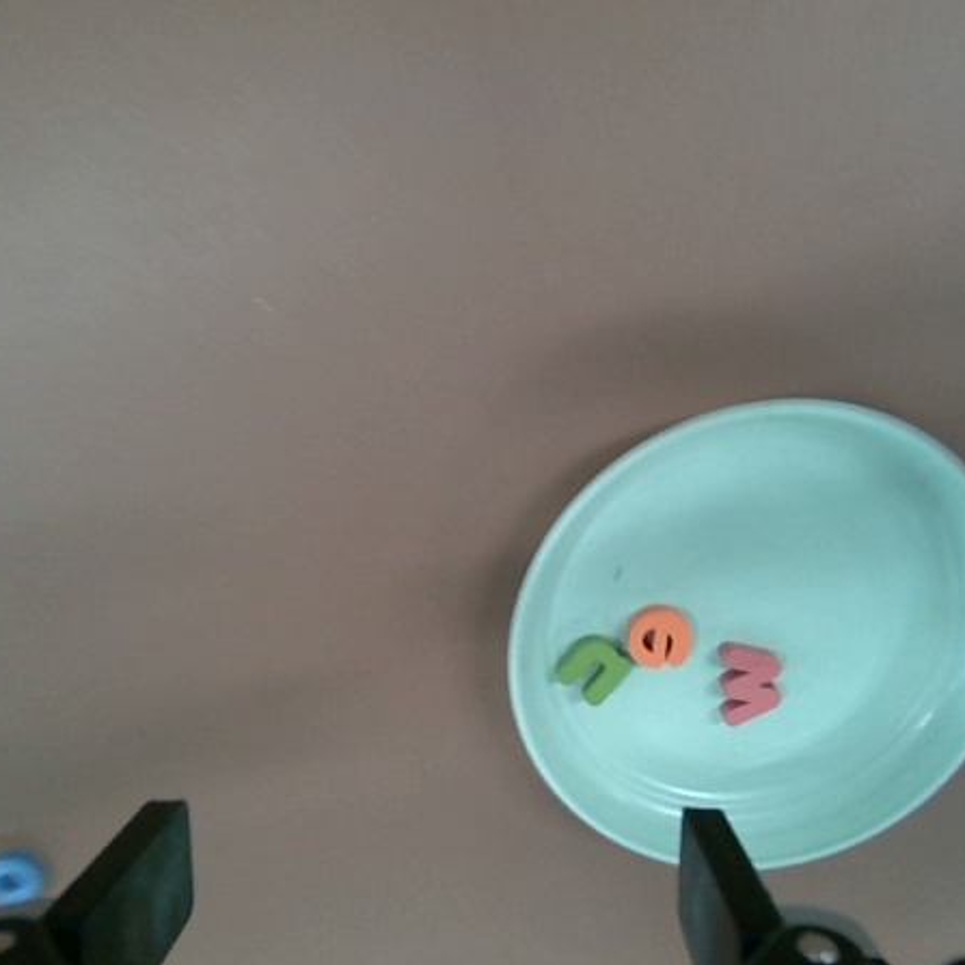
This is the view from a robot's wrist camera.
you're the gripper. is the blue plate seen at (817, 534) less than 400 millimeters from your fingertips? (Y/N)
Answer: Y
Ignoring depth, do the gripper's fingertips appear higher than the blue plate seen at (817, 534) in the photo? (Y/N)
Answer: N
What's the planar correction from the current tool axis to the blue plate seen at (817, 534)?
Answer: right: 139 millimeters / up: 35 millimeters
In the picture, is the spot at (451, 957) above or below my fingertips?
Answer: below
